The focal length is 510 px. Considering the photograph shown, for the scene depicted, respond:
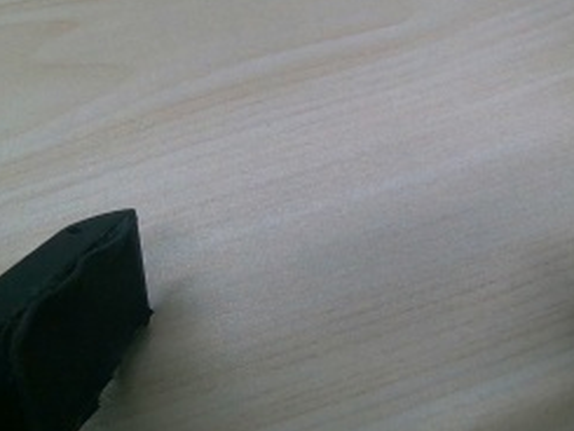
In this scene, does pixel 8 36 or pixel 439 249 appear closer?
pixel 439 249

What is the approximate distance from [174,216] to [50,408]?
2.02 inches

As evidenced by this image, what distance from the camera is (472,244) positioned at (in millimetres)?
103

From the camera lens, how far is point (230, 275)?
0.106 meters

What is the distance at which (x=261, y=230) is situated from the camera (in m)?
0.109

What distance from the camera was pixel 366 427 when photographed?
9.1cm

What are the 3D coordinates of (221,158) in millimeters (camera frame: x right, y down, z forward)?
(-15, -13, 118)

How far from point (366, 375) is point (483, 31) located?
0.300 feet

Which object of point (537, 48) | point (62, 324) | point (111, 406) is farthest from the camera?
point (537, 48)

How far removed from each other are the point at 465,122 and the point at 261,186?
0.049 m

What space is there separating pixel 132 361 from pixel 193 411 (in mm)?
15

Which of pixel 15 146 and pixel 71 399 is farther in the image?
pixel 15 146

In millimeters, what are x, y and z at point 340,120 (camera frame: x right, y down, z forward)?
(13, -22, 119)

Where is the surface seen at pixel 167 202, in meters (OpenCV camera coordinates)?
(-0.026, -0.003, 0.114)

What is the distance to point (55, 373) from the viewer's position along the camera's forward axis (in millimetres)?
69

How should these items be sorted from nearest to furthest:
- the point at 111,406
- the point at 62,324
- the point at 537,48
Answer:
1. the point at 62,324
2. the point at 111,406
3. the point at 537,48

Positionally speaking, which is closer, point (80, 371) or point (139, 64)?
point (80, 371)

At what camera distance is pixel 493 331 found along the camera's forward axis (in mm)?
95

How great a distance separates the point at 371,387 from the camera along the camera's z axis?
94 millimetres

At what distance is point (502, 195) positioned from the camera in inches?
4.19

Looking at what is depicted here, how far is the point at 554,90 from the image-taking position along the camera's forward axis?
117mm

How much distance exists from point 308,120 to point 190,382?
6.3 centimetres

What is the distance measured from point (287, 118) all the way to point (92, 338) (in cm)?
6.6
